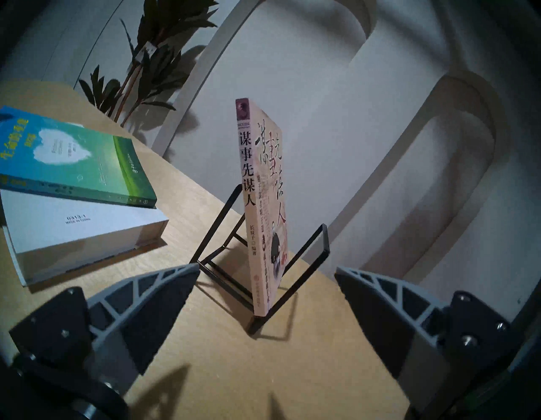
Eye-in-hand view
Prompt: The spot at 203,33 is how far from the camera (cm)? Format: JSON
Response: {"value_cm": 112.7}

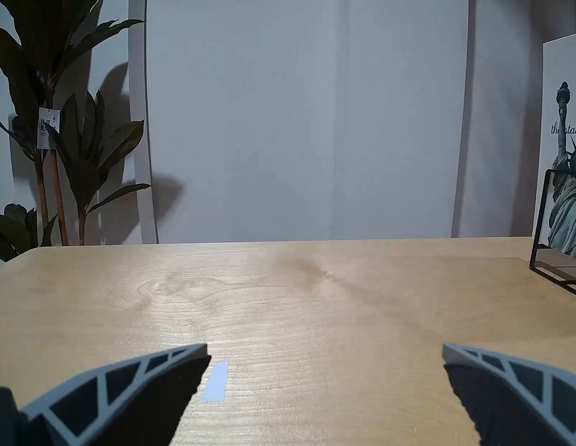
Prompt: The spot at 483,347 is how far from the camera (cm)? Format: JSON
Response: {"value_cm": 26.2}

